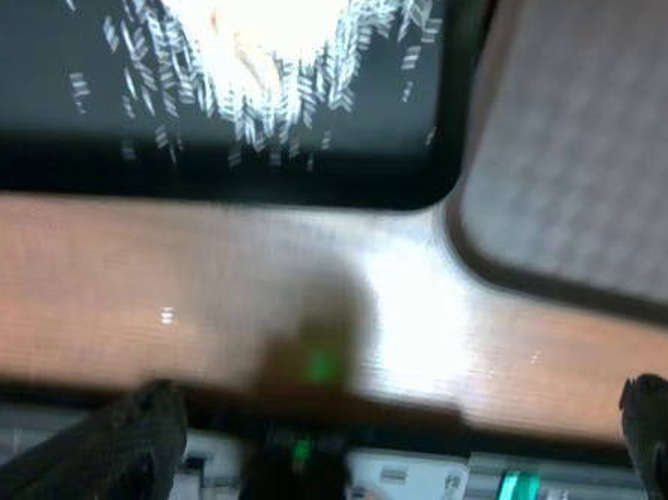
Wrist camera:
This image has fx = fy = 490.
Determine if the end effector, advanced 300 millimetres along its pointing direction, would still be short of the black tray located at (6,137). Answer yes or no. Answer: no
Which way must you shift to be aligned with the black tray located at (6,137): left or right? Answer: left
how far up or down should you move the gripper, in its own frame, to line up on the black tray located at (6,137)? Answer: up: 10 millimetres
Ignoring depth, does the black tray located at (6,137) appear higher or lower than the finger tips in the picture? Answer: higher
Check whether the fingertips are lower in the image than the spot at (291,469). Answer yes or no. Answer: no
